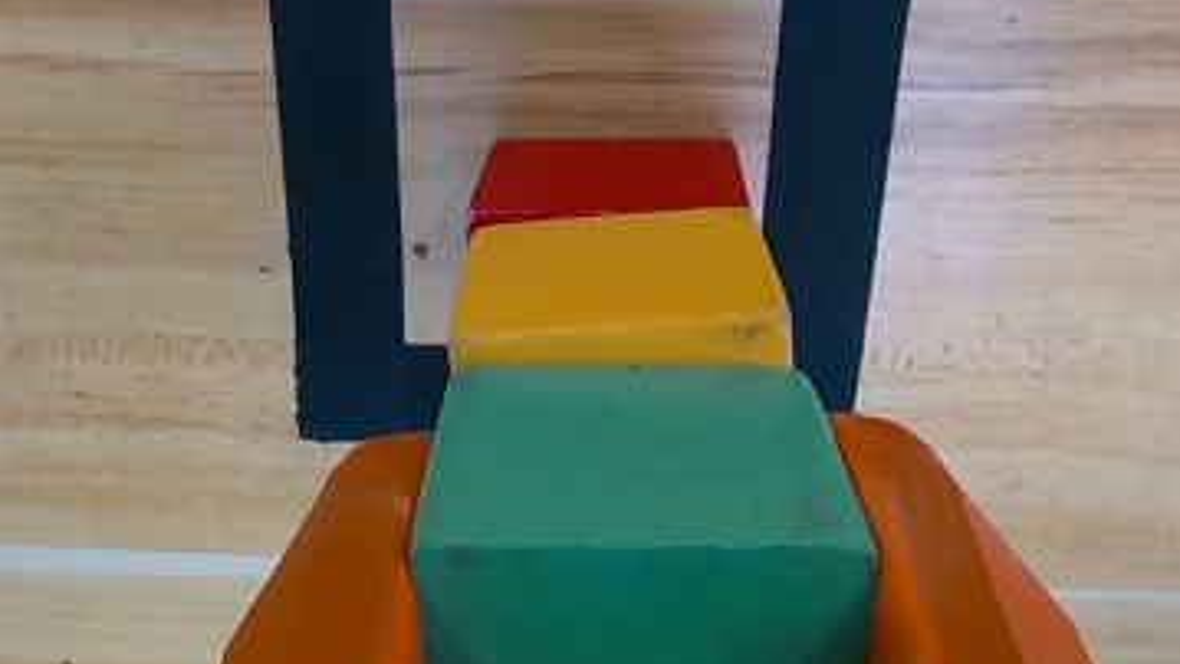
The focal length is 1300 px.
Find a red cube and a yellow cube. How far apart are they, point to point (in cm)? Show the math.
Red cube: pixel (609, 179), depth ≈ 19.5 cm
Yellow cube: pixel (616, 290), depth ≈ 15.0 cm
Difference across the image ≈ 2.1 cm
Depth difference = 19.5 − 15.0 = 4.5 cm
Straight-line distance = √(difference across the image² + depth difference²) = √(2.1² + 4.5²) = 5.0 cm
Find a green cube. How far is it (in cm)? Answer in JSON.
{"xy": [642, 576], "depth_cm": 11.2}
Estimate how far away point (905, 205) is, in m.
0.22
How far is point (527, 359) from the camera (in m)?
0.14
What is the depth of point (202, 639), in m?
0.27
